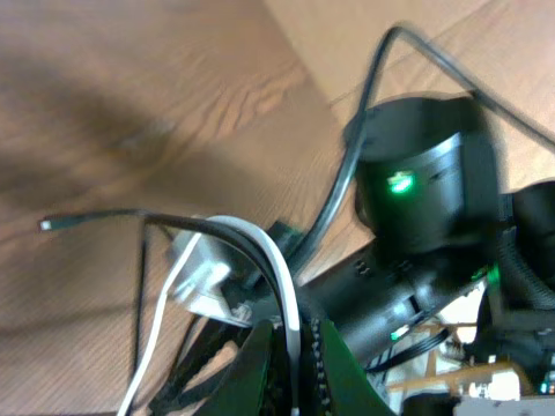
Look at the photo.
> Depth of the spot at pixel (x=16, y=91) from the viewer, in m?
0.352 metres
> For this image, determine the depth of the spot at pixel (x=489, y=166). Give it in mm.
161 millimetres
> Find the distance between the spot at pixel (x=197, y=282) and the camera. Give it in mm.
145 millimetres
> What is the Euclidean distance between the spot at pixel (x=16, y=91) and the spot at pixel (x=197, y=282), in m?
0.322 metres
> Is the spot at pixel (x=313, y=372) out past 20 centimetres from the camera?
Nope
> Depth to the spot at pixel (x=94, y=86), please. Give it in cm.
41.6 centimetres
